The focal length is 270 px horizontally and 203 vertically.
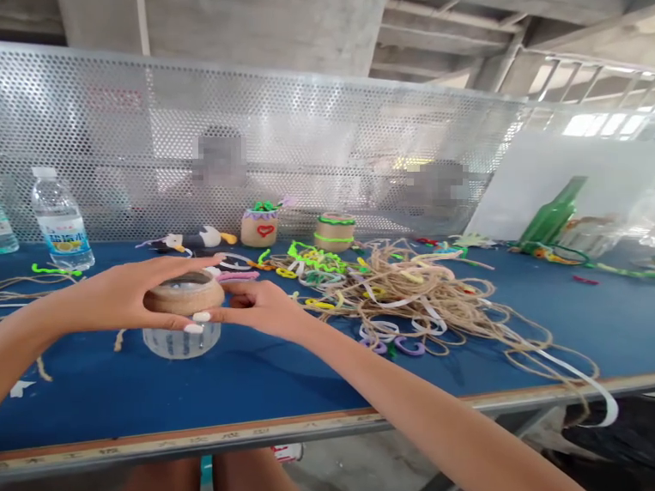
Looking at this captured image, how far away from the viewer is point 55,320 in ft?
0.471

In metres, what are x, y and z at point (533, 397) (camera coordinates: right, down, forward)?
(0.213, 0.217, 0.348)

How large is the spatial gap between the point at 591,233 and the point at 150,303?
116.3cm

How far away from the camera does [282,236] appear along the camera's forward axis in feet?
2.728

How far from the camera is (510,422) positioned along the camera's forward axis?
1.639 ft

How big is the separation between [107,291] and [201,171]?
4.056ft

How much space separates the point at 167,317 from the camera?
0.202 m

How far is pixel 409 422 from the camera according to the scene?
240 mm

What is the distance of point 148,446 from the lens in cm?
17.1

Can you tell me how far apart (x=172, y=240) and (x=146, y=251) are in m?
0.071

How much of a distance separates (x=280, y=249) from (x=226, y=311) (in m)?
0.551

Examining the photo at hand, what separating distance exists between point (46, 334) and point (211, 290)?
0.440ft

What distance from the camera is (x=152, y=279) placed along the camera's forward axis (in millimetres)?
196

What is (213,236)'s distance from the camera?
2.120 ft

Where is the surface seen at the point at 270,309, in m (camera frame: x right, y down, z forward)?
(-0.054, 0.081, 0.254)

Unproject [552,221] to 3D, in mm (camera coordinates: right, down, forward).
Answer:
(576, -76, 940)

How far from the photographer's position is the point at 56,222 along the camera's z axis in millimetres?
362
